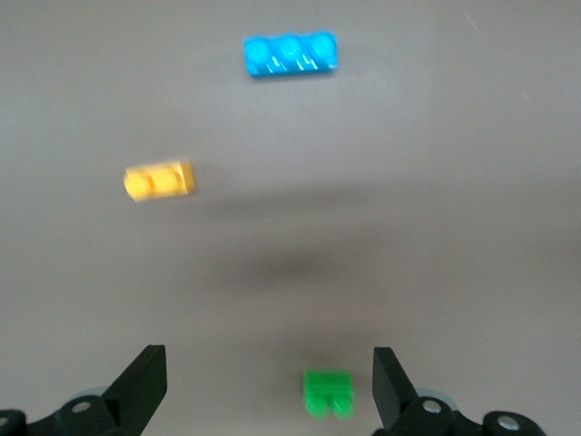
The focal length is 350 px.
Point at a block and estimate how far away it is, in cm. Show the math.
Position in the image: (170, 179)
Edges: (125, 186), (193, 176)
Size in pixels = √((193 - 125)² + (186 - 176)²) = 69 px
Real size ≈ 7.5 cm
Depth = focal length × real size / size in pixels = 350 × 7.5 / 69 = 38.0 cm
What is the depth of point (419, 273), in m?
0.456
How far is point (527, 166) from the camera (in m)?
0.420
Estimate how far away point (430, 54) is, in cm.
38.7
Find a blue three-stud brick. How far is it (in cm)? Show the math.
Position in the image: (289, 54)
Edges: (245, 57), (336, 50)
Size in pixels = √((336 - 245)² + (57 - 50)²) = 91 px
Real size ≈ 9.2 cm
Depth = focal length × real size / size in pixels = 350 × 9.2 / 91 = 35.4 cm
